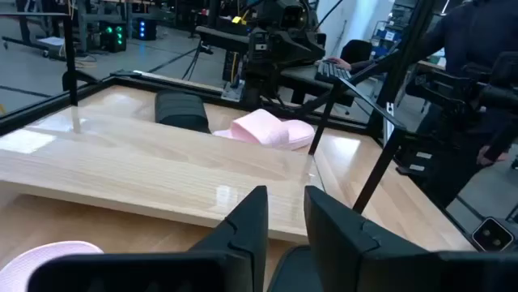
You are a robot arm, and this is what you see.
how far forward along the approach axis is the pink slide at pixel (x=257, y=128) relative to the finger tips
14.9 inches.
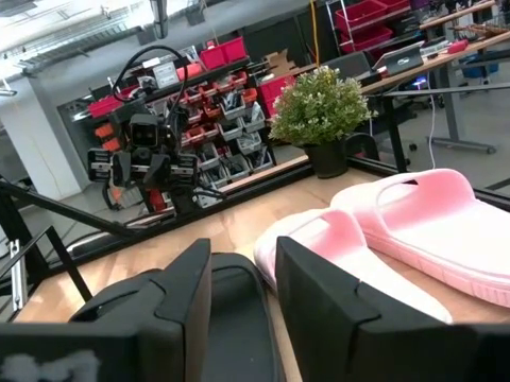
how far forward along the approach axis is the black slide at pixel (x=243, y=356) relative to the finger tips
3.9 inches.
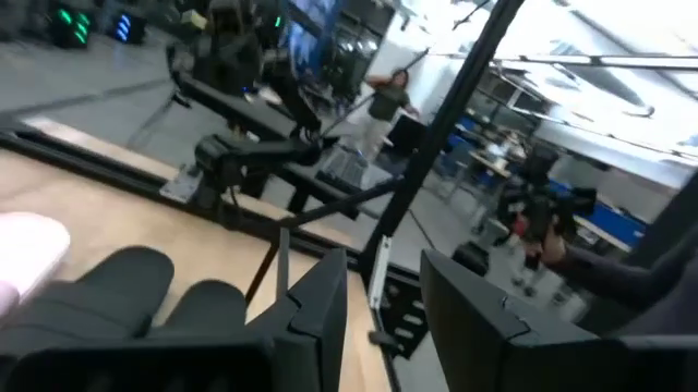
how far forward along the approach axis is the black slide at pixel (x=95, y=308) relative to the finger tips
5.8 inches.
